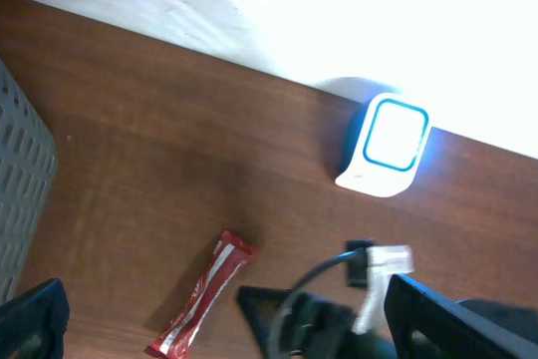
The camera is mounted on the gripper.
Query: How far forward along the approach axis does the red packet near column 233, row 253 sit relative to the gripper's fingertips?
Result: 282 mm
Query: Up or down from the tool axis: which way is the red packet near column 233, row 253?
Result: down
